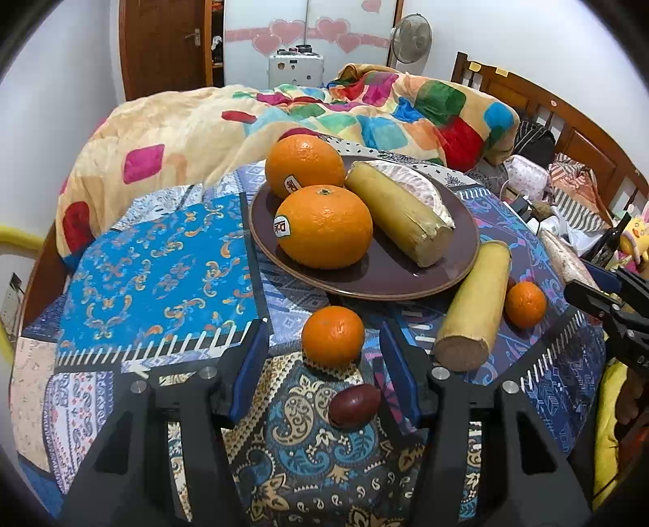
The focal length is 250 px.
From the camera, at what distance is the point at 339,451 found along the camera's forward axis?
0.320ft

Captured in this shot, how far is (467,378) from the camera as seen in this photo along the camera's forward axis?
0.123 m

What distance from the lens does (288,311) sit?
153 millimetres

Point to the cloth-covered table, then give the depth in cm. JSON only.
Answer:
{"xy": [162, 276], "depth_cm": 16.3}

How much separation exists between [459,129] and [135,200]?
729mm

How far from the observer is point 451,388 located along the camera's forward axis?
6.5 centimetres

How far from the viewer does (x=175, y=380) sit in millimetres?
114

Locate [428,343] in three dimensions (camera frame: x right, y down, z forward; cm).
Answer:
(6.5, 5.1, 14.1)

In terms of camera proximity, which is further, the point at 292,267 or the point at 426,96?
the point at 426,96

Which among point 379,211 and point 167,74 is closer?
point 379,211

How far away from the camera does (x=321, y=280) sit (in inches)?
5.77

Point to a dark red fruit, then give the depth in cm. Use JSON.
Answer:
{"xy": [354, 405], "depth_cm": 10.2}

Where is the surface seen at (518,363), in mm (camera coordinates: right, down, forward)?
(136, 72, 125)

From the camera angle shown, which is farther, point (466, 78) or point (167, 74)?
point (167, 74)

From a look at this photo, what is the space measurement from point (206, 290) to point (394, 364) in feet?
0.430

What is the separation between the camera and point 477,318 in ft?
0.380

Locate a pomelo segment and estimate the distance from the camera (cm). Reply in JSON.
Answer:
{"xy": [418, 187], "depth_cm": 21.2}

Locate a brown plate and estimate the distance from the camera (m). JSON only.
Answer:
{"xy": [365, 289], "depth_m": 0.148}

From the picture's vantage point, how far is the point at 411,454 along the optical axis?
0.311ft

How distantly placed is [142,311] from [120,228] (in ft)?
0.731

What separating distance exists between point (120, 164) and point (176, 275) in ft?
1.289

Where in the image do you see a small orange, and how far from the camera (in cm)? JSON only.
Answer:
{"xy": [333, 337], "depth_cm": 11.7}

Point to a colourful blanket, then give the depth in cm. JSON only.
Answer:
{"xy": [365, 110], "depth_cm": 54.4}
